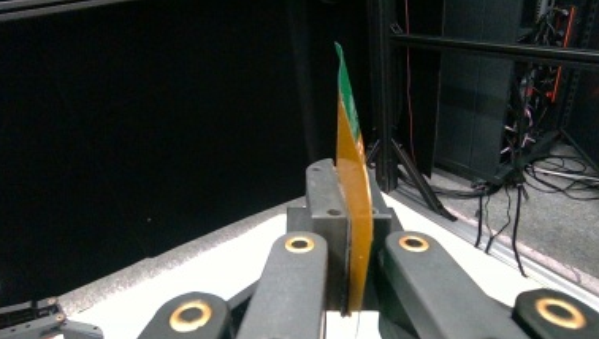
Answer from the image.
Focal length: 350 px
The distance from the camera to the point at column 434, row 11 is 124 cm.
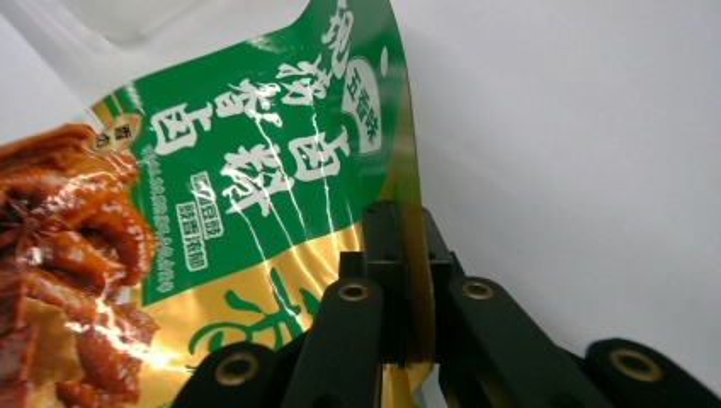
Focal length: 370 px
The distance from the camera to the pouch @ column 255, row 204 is 13 cm.
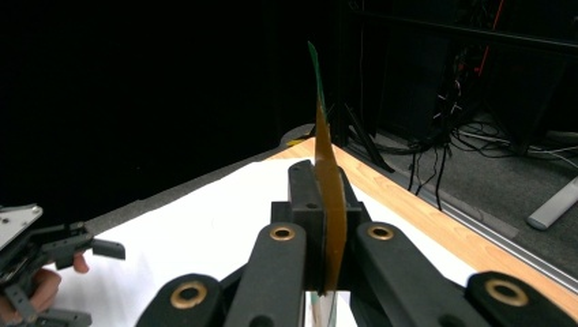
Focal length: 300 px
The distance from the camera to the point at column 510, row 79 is 165 cm.
